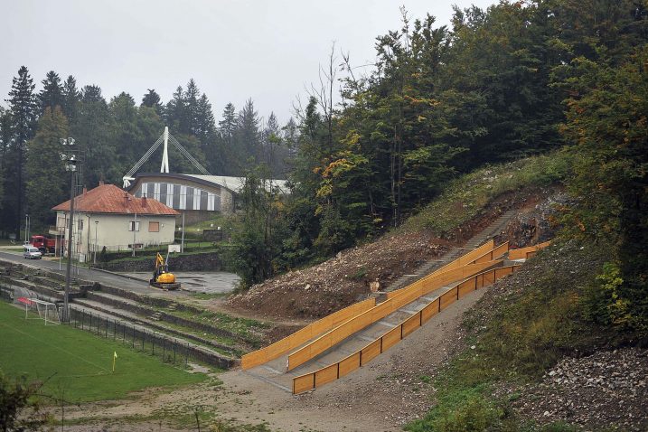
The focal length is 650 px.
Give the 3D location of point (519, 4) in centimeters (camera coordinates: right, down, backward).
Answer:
(1398, -1511, -4625)

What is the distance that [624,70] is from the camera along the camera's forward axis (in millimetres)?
20078

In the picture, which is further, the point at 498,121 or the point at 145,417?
the point at 498,121

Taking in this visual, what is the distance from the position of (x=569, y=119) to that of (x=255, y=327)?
674 inches

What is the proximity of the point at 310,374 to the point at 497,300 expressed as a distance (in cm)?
753

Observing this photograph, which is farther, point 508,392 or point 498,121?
point 498,121

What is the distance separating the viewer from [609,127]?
59.9 feet

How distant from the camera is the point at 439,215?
3681cm

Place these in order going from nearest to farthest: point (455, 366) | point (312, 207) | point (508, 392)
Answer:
point (508, 392) < point (455, 366) < point (312, 207)

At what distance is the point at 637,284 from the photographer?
17984mm

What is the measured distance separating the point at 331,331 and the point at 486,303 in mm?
6211

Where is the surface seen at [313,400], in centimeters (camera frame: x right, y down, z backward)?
(-35, 603, -2108)

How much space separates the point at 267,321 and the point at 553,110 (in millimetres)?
24878

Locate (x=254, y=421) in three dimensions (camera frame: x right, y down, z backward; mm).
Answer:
(-2015, 5952, -18703)

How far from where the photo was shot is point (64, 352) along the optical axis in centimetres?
2867

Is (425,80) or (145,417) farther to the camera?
(425,80)

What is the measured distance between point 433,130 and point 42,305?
89.7ft

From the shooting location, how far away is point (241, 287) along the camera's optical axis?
39.8 metres

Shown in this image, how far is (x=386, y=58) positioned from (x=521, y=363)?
29611 mm

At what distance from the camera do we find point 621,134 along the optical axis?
59.6ft

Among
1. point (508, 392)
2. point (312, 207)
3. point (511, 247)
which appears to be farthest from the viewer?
point (312, 207)

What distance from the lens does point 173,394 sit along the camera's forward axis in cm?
2253

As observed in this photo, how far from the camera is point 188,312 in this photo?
36562mm
